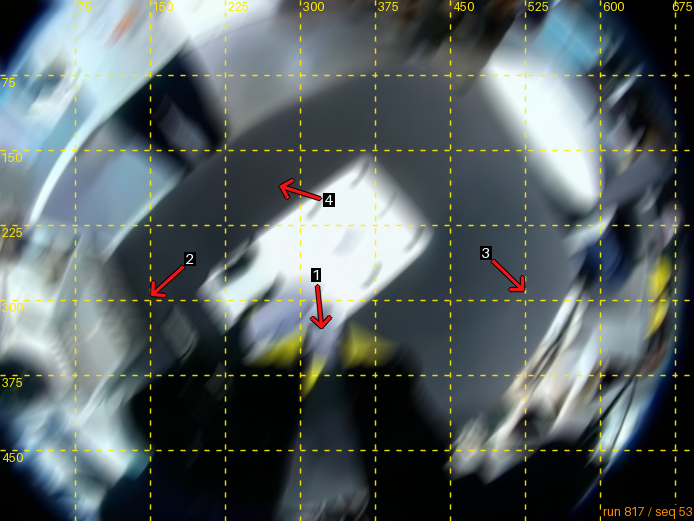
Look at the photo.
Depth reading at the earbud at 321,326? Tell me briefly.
Roughly 113 mm.
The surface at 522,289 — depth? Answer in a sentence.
I'd say 303 mm.
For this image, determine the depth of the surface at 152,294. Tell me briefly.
Depth: 290 mm.
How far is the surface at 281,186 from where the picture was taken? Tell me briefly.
Maybe 324 mm.
